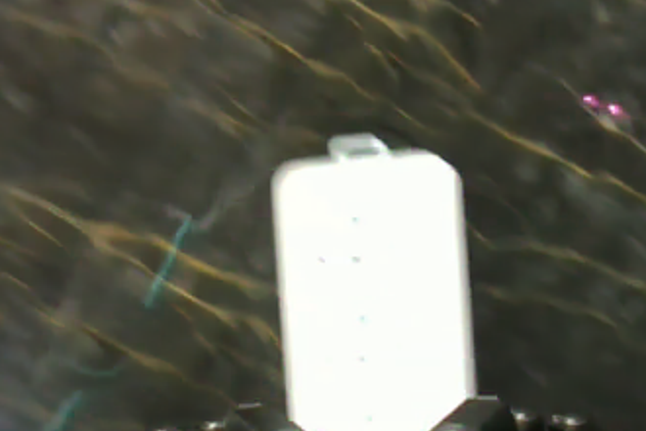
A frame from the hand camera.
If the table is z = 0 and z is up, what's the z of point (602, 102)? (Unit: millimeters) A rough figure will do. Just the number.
0
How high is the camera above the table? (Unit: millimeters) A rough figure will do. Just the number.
386
